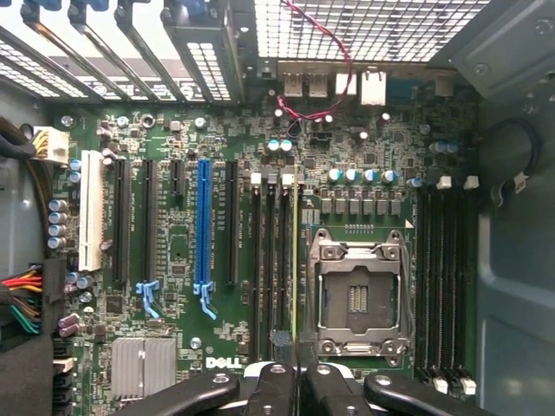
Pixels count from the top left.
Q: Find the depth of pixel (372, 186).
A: That's 26.0cm.
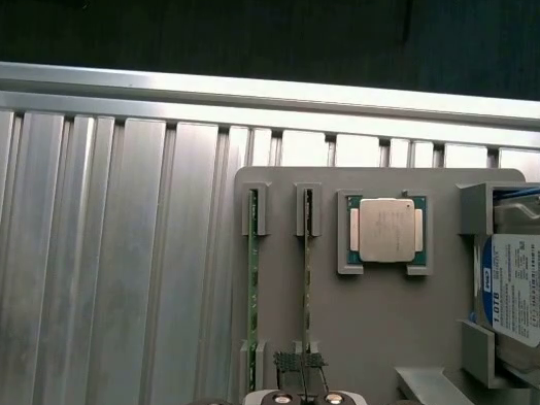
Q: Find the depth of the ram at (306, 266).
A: That's 27.9cm.
